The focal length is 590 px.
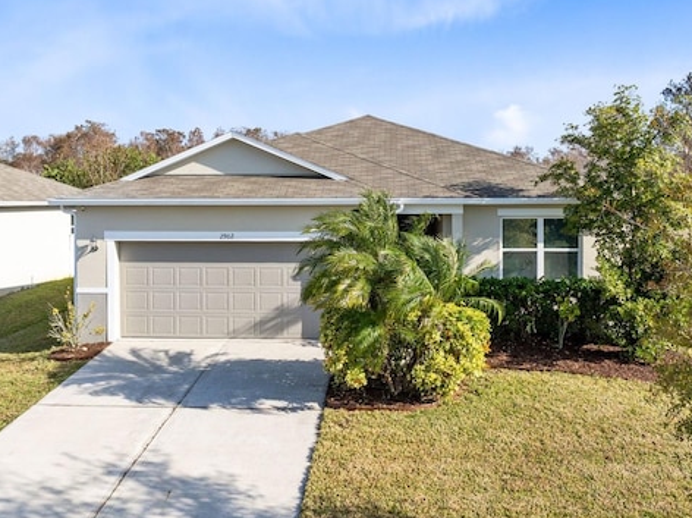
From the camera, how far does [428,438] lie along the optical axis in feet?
25.3

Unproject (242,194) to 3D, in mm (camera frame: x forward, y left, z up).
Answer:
(12253, 2114, 1329)

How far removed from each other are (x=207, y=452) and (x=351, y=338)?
243cm

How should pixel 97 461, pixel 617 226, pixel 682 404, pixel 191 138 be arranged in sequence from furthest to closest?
pixel 191 138 > pixel 617 226 > pixel 97 461 > pixel 682 404

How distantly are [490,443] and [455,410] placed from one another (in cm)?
117

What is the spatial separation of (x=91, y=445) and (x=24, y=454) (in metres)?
0.75

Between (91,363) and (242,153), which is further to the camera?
(242,153)

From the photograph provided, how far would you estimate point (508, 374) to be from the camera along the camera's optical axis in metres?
10.0

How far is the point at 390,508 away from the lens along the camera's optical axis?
6.00 m

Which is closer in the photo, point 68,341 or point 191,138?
point 68,341

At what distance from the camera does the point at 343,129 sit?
18533 millimetres

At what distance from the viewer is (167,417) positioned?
28.4 feet

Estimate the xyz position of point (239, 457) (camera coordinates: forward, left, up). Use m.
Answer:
(7.44, 1.30, -2.43)

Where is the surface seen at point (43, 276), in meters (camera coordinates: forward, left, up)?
(22.48, 11.16, -0.64)

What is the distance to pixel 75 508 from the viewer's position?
6.27m

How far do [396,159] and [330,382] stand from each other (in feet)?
25.0

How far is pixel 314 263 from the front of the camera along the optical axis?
9.30 meters

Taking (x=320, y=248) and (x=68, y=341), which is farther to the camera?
(x=68, y=341)

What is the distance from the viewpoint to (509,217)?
12993 mm

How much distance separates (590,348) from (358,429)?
582 centimetres

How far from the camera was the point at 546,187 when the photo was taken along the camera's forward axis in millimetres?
13150

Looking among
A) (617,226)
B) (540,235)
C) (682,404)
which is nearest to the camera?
(682,404)

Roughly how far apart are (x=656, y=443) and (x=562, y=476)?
5.53ft
